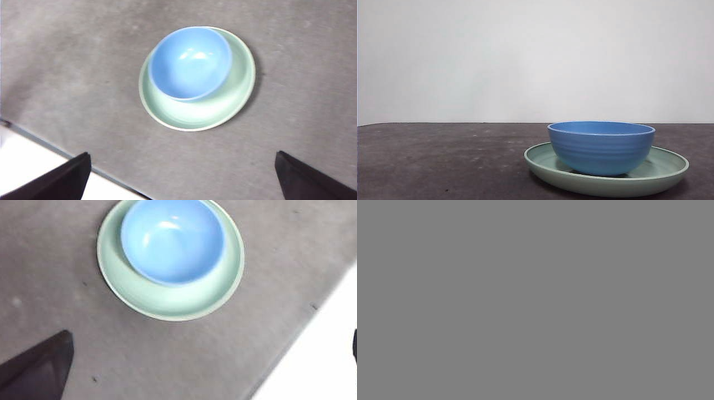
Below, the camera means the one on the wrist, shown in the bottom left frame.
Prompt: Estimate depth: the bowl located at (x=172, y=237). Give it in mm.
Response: ~538 mm

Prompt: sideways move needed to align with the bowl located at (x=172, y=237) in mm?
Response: left by 62 mm

